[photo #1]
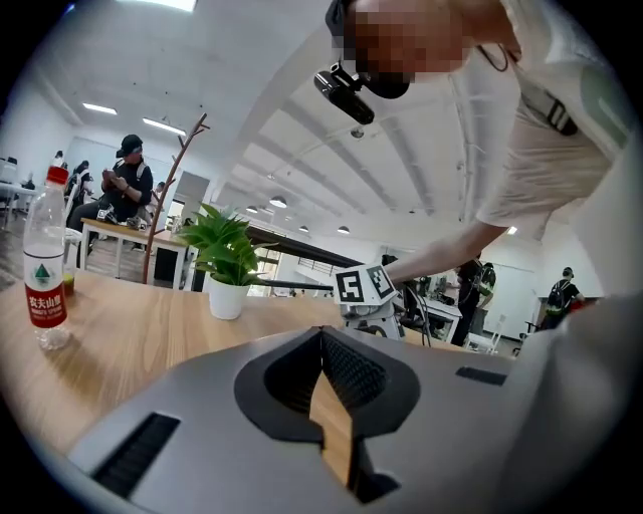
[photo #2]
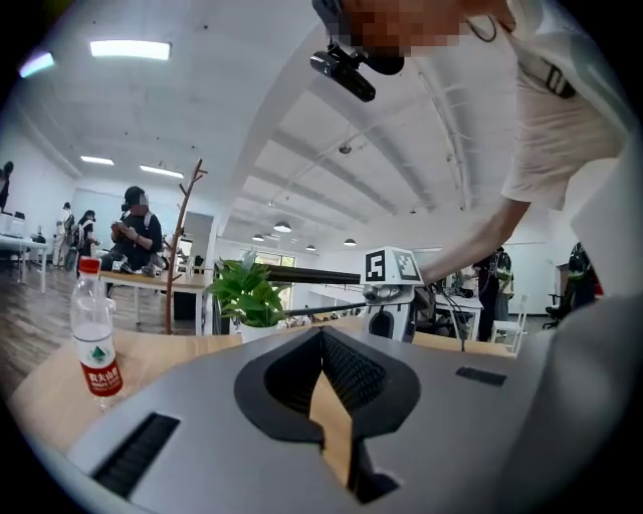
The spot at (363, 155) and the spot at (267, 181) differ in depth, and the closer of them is the spot at (363, 155).
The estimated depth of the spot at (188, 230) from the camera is 392 centimeters.
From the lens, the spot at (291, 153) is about 328 centimeters away.
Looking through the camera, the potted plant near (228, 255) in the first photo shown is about 29 centimeters away.
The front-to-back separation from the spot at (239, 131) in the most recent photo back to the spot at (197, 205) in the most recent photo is 134 centimeters.
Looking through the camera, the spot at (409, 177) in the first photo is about 328 centimeters away.
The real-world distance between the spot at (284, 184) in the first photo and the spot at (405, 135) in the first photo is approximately 450 centimeters.
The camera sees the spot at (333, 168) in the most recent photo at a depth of 376 centimeters.
